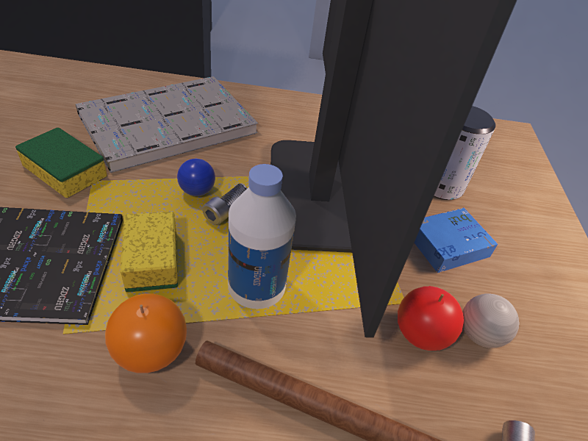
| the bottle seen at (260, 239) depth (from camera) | 17 inches |
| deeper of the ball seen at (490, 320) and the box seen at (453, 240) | the box |
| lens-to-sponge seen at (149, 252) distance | 20 inches |
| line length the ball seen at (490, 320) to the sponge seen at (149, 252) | 14 inches |
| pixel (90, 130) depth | 27 inches |
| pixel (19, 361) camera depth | 17 inches |
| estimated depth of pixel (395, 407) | 18 inches |
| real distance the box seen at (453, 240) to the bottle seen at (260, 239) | 11 inches |
